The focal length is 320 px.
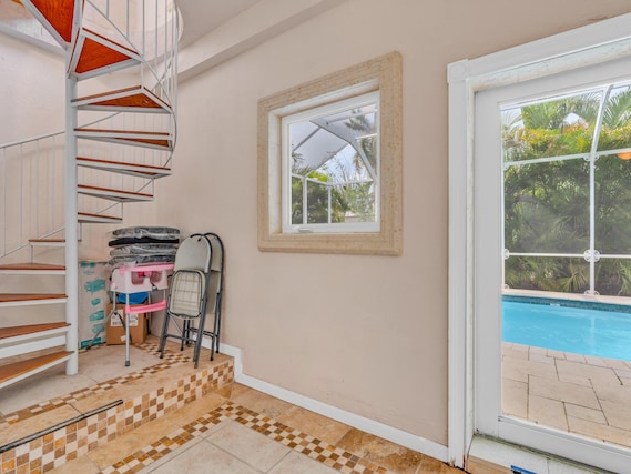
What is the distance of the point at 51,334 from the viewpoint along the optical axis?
7.21 feet

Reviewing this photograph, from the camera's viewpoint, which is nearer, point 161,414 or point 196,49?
point 161,414

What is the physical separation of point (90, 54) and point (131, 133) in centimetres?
50

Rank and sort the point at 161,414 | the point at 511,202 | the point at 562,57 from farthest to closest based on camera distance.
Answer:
1. the point at 161,414
2. the point at 511,202
3. the point at 562,57

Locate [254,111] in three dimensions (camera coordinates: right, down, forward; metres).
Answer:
(-0.48, -0.98, 2.53)

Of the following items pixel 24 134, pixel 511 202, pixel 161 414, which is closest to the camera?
pixel 511 202

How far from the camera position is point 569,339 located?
65.9 inches

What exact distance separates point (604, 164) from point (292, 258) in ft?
5.85

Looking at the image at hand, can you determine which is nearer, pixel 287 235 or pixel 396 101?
pixel 396 101

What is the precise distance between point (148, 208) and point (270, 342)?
2116mm

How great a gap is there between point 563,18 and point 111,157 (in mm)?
3797

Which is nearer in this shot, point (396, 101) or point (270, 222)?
point (396, 101)

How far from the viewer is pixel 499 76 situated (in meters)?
1.62

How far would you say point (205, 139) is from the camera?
2910 millimetres

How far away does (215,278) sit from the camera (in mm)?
2761

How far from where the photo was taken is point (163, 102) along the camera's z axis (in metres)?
2.18

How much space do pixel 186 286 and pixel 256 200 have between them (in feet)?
3.01

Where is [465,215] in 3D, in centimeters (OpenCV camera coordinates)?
(75, -11, 165)

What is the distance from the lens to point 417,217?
1.80 m

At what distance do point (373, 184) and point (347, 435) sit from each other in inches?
61.3

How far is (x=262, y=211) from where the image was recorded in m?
2.43

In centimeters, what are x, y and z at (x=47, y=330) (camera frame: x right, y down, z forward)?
(-176, 61, 208)

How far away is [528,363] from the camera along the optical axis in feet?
5.76
